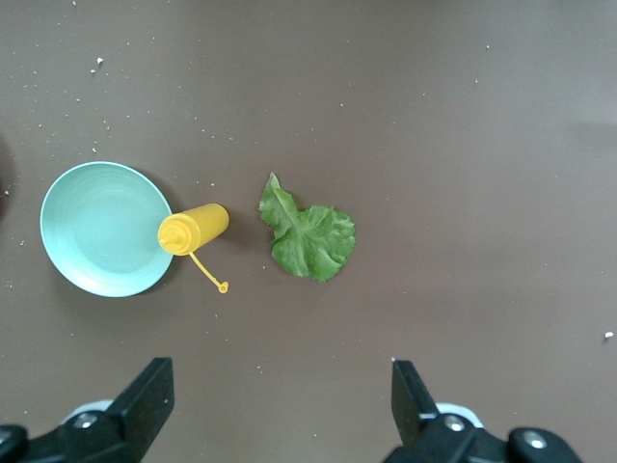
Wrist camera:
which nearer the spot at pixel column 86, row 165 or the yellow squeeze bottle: the yellow squeeze bottle
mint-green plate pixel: column 101, row 228
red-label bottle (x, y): not visible
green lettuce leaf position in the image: column 310, row 238
